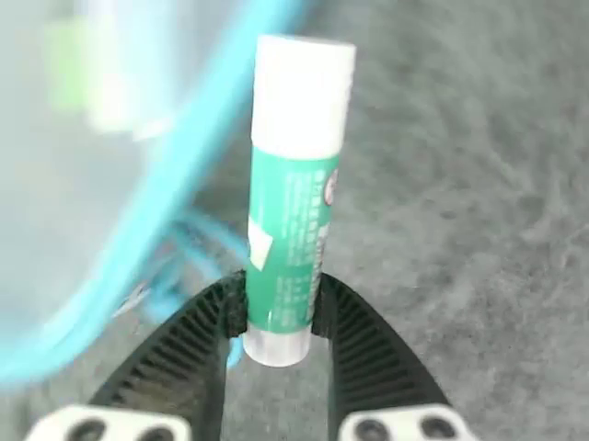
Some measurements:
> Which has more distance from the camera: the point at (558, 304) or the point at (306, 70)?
the point at (558, 304)
